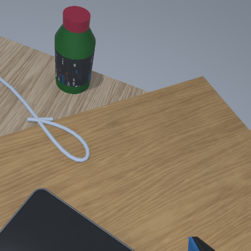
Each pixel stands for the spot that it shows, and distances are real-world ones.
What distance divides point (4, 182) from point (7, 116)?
8.5cm

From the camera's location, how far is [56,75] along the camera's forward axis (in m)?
0.33

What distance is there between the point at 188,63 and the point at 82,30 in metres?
1.77

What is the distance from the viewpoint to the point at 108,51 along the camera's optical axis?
1.81 m

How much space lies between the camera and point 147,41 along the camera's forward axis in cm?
196.4

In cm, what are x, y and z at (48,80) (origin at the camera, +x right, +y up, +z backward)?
(-10.9, 6.3, -34.3)

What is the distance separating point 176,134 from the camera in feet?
1.11

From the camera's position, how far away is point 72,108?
1.069 ft

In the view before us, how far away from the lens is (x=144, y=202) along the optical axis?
276mm

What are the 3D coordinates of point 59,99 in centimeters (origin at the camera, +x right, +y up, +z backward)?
(-8.9, 3.5, -32.9)

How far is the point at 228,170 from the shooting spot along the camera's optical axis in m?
0.32

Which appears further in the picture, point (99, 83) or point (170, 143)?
point (99, 83)

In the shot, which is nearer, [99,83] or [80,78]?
[80,78]

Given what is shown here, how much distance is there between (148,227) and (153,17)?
2187mm

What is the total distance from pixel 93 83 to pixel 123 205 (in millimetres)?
178

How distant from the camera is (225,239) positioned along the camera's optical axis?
27.4 centimetres
